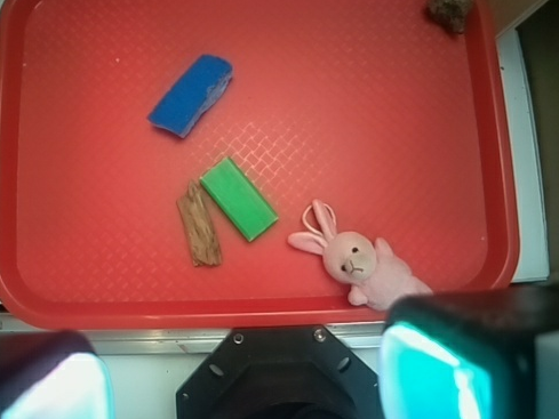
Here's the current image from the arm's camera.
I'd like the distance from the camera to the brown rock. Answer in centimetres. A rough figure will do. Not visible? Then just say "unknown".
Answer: 31 centimeters.
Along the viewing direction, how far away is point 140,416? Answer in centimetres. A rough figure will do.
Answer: 27 centimeters.
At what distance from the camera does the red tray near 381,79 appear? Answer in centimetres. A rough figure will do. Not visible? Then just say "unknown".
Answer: 31 centimeters.
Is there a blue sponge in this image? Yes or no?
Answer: Yes.
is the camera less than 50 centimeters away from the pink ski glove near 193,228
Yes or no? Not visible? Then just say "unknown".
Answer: unknown
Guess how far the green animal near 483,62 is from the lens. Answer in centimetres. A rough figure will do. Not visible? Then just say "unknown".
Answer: unknown
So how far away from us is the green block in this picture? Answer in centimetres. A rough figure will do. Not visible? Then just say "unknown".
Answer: 28 centimeters.
